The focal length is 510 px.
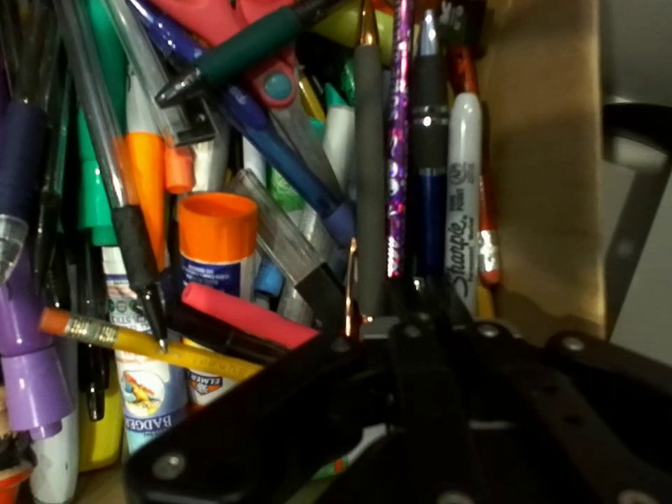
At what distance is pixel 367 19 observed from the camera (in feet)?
0.600

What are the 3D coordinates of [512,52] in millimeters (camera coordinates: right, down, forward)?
(56, -63, 165)

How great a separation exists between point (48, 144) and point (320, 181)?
0.087 meters

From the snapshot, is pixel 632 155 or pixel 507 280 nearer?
pixel 507 280

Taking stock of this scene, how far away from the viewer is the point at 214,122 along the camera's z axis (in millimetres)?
182

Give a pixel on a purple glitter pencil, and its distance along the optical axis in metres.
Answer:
(398,153), 0.178 metres

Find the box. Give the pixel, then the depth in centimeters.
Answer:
(548, 175), 15.3 centimeters

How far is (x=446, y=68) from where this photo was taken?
0.177 m

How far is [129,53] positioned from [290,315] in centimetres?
10.8

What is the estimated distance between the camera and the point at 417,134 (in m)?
0.177

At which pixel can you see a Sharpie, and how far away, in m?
[464, 197], 0.176 m

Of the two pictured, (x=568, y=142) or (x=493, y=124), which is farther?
(x=493, y=124)

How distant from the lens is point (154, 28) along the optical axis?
0.167 m

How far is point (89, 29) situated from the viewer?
0.170 m

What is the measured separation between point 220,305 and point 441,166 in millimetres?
89

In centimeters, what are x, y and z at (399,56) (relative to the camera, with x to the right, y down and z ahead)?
(2.2, -6.7, 17.6)

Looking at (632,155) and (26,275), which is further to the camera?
(632,155)

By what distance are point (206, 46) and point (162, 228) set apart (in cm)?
6.2

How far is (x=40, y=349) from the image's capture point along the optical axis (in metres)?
0.158

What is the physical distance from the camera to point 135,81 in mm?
176
